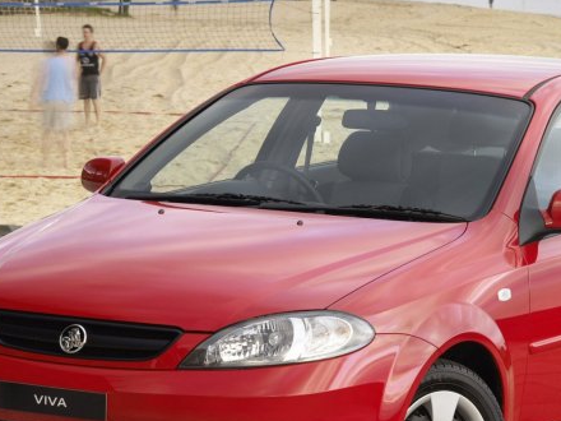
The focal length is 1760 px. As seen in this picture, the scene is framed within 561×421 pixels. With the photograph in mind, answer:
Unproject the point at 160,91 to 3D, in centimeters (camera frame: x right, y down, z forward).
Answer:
(-235, -232, 3449)

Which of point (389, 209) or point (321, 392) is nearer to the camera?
point (321, 392)

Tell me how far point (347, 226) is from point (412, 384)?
74cm

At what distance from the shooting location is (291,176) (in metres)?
6.18

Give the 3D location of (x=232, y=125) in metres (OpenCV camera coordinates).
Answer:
(-0.22, -0.39, 8.13)

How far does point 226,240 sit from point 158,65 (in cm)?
3613

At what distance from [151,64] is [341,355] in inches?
1462

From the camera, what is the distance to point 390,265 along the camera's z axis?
5.33 metres

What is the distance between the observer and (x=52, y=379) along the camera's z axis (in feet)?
16.7

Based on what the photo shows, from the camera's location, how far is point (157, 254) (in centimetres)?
543

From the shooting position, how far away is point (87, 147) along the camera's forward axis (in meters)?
24.8

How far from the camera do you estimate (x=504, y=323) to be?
18.4 feet

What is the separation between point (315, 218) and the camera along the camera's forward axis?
579 cm

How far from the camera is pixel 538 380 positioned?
19.1ft

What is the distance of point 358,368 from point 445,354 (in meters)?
0.56

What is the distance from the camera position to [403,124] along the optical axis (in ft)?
20.4

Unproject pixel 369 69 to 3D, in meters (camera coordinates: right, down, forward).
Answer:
(0.34, -0.53, 6.67)

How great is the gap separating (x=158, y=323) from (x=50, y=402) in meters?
0.41

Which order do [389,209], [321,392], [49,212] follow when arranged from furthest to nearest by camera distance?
[49,212]
[389,209]
[321,392]

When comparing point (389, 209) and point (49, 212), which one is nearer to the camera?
point (389, 209)

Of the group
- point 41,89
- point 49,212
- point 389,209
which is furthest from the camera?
point 41,89

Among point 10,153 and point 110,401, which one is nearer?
point 110,401

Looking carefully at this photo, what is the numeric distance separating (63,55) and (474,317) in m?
17.0
